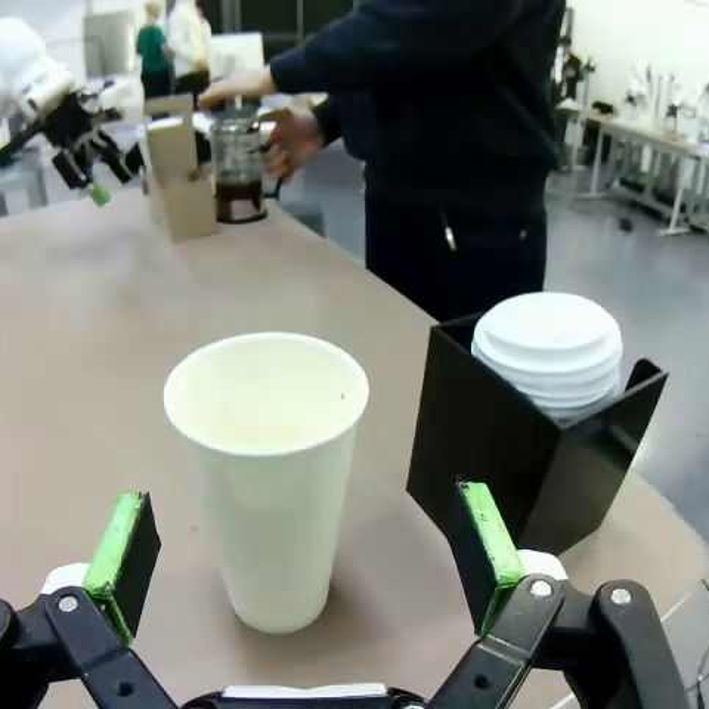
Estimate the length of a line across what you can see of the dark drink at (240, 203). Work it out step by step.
Actual size ≈ 6.5 cm
Endpoints: (239, 185), (242, 222)
Size in pixels = √((242 - 239)² + (222 - 185)²) = 37 px
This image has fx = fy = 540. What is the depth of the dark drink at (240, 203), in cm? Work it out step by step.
Depth = focal length · actual size / size in pixels = 540 · 6.5 / 37 = 94.9 cm
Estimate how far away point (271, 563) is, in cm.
24.4
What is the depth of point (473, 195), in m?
0.679
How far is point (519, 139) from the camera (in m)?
0.622
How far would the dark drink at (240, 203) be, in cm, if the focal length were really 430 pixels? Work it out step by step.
Depth = focal length · actual size / size in pixels = 430 · 6.5 / 37 = 75.5 cm
